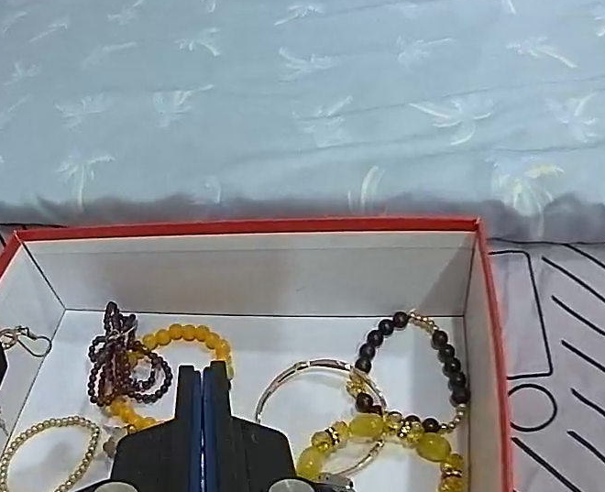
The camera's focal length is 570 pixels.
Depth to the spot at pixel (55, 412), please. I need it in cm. 26.3
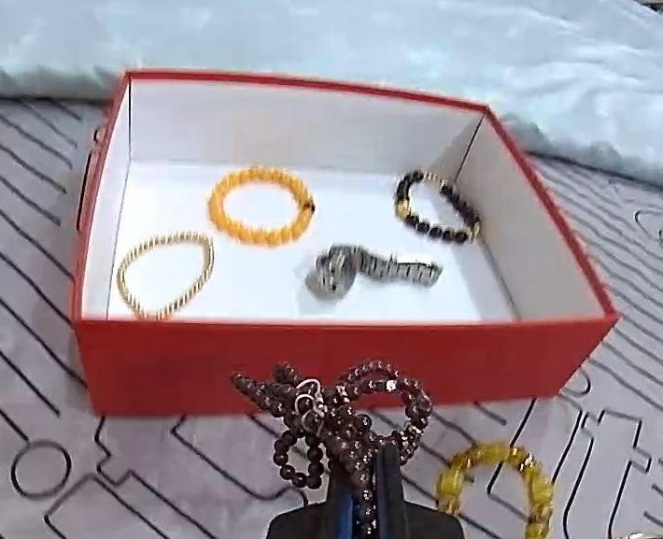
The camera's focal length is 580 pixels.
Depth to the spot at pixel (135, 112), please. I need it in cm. 32.2
